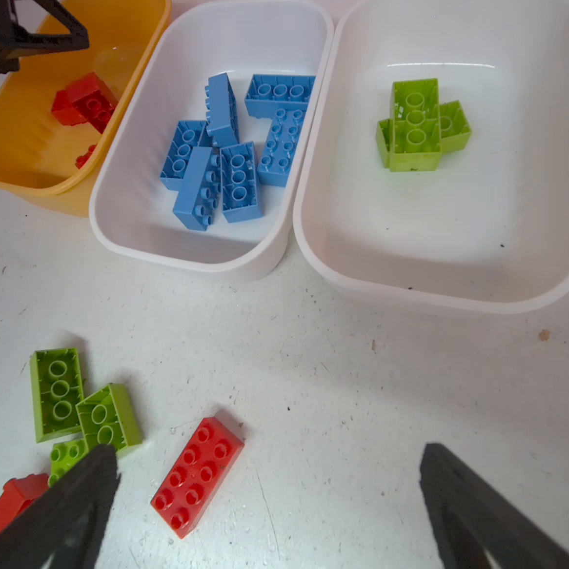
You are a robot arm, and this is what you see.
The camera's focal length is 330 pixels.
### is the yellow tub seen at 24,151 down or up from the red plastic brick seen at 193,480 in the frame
up

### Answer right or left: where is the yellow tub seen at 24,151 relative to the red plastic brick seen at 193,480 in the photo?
left

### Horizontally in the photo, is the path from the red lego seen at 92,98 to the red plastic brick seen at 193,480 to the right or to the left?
right

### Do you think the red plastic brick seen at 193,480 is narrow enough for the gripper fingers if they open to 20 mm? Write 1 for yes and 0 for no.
0

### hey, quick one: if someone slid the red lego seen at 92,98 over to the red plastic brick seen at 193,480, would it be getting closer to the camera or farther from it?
closer

